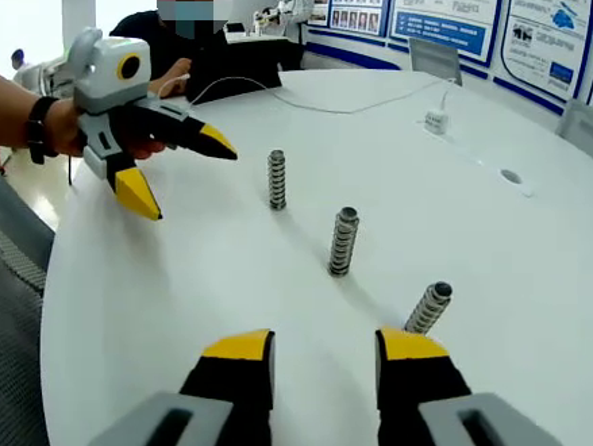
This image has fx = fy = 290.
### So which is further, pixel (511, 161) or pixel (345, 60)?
pixel (345, 60)

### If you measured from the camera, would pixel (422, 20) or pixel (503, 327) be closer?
pixel (503, 327)

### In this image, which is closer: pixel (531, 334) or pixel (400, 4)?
pixel (531, 334)

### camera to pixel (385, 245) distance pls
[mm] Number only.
239

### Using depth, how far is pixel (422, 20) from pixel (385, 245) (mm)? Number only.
2677

